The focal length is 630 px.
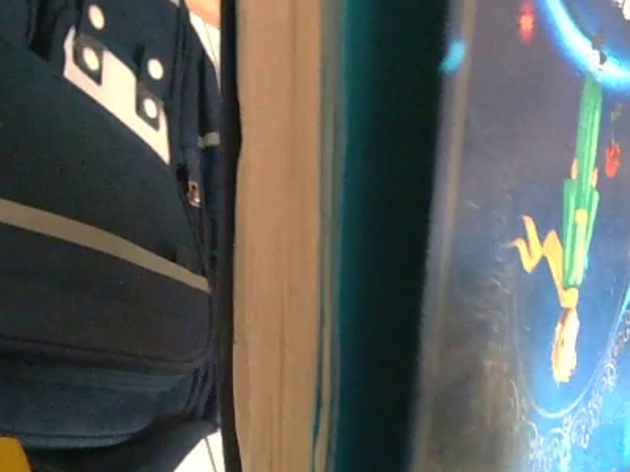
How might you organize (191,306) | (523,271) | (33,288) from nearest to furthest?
(523,271) → (33,288) → (191,306)

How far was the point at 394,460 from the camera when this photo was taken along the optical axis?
6.9 cm

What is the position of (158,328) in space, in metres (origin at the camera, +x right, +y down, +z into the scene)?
(-0.081, 0.048, 0.320)

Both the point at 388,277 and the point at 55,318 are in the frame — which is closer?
the point at 388,277

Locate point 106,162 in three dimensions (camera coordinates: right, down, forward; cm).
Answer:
(-11.2, -3.9, 33.6)

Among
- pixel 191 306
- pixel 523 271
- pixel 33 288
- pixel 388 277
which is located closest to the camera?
pixel 388 277

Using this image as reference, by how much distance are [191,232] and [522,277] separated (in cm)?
34.1

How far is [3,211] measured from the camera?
0.842ft

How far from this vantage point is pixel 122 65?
41.9 cm

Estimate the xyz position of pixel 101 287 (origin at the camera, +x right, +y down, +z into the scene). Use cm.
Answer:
(-10.0, 2.4, 29.3)

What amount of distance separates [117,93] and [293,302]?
373mm

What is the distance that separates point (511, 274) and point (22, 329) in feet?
0.697

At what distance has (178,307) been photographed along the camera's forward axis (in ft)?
1.137

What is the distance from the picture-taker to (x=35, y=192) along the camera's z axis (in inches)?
10.90

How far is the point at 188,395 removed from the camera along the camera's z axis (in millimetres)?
334

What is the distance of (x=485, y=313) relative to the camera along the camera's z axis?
8.0cm

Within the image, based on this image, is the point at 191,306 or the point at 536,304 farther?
the point at 191,306

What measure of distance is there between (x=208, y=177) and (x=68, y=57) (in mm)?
146

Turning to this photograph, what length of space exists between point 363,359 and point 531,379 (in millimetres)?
39

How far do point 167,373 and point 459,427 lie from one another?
26.1 centimetres

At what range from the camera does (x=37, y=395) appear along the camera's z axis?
0.245 m

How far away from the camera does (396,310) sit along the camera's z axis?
0.221 feet
